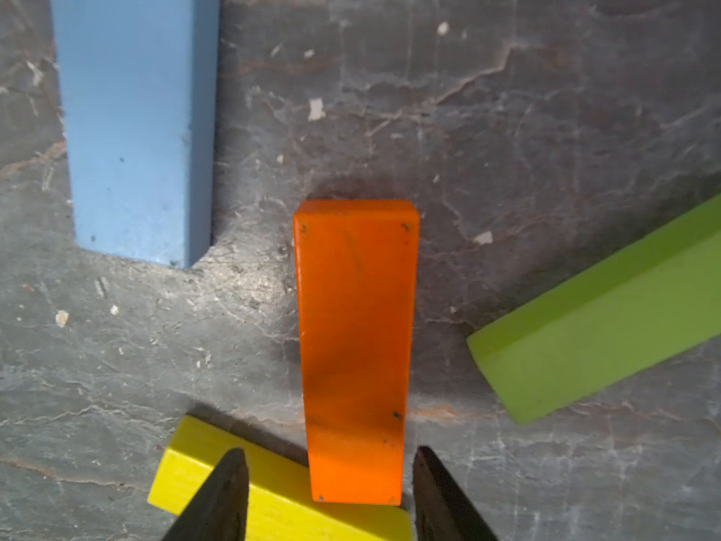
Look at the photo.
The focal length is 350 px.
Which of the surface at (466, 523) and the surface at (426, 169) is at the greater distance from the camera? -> The surface at (426, 169).
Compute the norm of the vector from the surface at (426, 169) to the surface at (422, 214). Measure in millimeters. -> 11 millimetres.
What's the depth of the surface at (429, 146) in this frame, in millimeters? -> 89 millimetres.
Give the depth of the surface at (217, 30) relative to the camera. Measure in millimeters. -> 78 millimetres.
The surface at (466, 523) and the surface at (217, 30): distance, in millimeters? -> 110 millimetres.
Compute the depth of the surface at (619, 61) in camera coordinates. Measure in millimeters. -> 83 millimetres.
